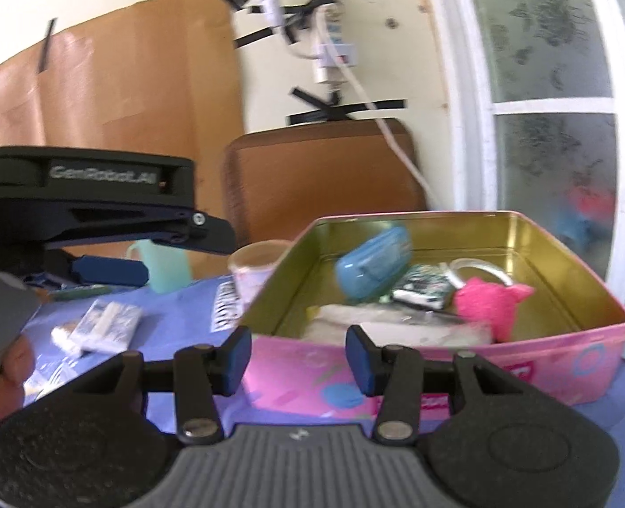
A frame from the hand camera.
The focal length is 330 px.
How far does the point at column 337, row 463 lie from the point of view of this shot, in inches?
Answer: 1.9 in
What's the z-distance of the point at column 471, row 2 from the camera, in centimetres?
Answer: 46.0 cm
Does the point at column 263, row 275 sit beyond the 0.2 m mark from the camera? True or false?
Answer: true
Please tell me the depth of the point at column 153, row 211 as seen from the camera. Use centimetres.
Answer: 9.8 cm
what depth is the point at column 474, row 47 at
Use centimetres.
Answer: 50.8 cm
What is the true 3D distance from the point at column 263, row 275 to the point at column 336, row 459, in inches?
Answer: 13.4 in
